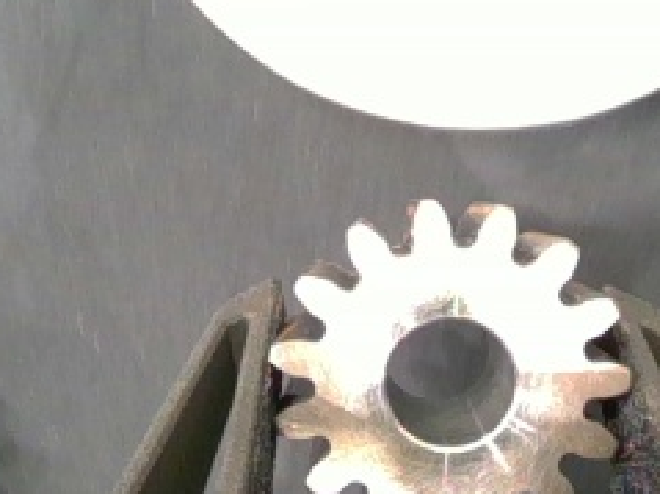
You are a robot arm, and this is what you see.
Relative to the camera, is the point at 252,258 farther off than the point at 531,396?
yep
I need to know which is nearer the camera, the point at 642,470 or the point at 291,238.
the point at 642,470
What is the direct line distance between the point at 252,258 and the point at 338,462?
68 millimeters
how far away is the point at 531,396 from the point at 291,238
72 millimeters
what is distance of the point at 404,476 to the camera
103 millimeters
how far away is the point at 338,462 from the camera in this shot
103 millimeters
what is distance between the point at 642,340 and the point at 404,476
32 millimeters
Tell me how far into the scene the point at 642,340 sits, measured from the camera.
104 millimeters
